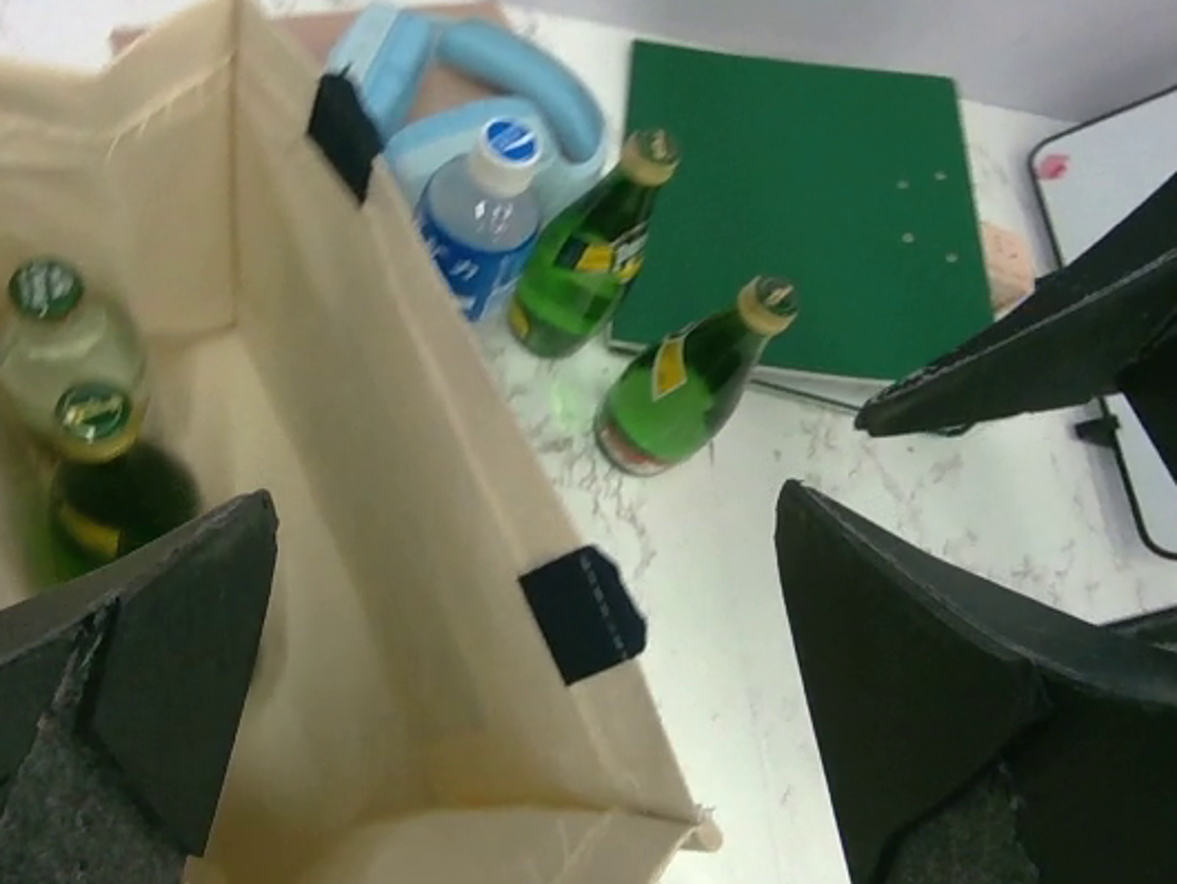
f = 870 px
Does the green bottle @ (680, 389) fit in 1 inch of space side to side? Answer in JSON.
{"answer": false}
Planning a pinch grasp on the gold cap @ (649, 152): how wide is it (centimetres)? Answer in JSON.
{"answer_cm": 3.0}
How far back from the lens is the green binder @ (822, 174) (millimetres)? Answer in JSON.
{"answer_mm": 689}
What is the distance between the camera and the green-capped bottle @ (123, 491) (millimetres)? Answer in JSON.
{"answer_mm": 349}
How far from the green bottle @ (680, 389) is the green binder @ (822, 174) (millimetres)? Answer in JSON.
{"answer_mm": 307}
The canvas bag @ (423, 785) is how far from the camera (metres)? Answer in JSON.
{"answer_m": 0.451}
